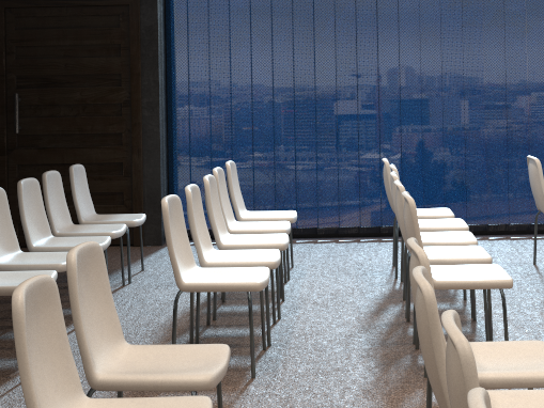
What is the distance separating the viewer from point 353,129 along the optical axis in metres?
9.05

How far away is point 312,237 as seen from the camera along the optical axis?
9.30 meters

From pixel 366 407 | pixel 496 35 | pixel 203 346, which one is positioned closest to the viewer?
pixel 203 346

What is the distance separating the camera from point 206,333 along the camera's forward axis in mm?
5816

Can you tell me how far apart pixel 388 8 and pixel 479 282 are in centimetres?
468

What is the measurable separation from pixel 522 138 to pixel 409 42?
1427mm

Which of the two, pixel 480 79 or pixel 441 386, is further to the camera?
pixel 480 79

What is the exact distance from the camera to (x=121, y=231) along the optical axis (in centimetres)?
697

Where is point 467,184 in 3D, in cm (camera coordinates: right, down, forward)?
(188, -19, 898)

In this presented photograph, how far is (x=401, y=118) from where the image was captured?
8.96 metres

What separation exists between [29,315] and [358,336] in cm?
300

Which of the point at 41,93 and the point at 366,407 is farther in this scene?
the point at 41,93

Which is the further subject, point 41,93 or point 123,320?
point 41,93

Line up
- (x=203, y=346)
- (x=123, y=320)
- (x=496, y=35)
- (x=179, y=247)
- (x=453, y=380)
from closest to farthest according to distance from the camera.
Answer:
(x=453, y=380), (x=203, y=346), (x=179, y=247), (x=123, y=320), (x=496, y=35)

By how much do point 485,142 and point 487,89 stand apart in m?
0.52

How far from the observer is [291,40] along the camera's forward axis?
9000 millimetres

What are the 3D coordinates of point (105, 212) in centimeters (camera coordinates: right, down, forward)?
(-158, 6, 911)

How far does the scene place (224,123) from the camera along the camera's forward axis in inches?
360

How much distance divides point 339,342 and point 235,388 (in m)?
0.95

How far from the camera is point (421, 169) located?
29.7ft

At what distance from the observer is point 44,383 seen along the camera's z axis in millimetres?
2964

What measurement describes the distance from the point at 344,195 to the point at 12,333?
156 inches

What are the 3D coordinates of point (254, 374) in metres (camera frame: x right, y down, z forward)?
(-0.08, 0.85, 4.91)
